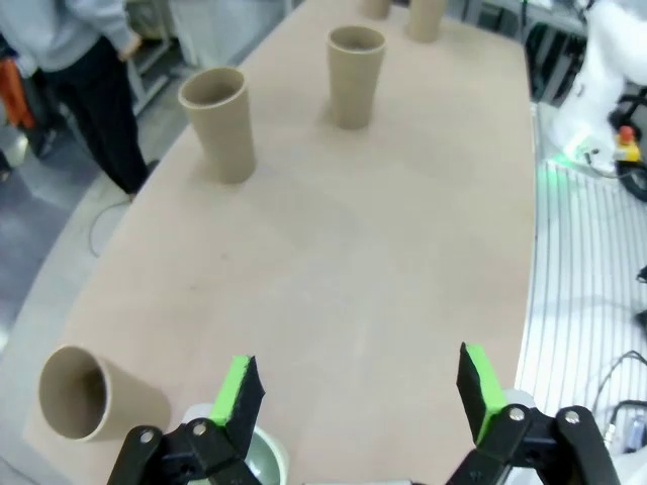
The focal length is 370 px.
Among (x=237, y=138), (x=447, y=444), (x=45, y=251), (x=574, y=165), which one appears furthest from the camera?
(x=45, y=251)

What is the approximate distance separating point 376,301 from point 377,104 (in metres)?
0.372

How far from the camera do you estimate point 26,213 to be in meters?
1.598

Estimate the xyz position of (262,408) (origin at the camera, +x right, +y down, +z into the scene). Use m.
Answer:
(-0.072, 0.180, 0.387)

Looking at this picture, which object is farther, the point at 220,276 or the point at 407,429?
the point at 220,276

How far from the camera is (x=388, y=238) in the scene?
493 mm

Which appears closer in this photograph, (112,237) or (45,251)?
(112,237)

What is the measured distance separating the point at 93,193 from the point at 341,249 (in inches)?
67.91

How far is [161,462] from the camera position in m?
0.082

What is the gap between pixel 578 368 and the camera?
529 mm

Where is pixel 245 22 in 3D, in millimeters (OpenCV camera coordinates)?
(-512, -1455, 1994)

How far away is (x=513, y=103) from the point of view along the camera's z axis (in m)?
0.650

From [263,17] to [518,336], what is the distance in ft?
8.165

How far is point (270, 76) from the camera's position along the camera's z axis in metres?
0.663

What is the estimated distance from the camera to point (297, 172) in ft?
1.790

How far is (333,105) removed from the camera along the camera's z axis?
0.566 metres

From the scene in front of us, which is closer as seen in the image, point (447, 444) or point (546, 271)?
point (447, 444)

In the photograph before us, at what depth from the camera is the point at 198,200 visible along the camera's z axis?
52.1 cm

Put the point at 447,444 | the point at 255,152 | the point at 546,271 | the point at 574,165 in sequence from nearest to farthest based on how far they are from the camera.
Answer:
the point at 447,444 < the point at 255,152 < the point at 546,271 < the point at 574,165

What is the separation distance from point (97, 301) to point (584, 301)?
84.1cm

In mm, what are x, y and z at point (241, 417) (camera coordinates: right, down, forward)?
(-27, 53, 107)

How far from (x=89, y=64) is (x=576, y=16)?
2.246 meters

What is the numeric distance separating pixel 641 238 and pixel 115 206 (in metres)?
2.051
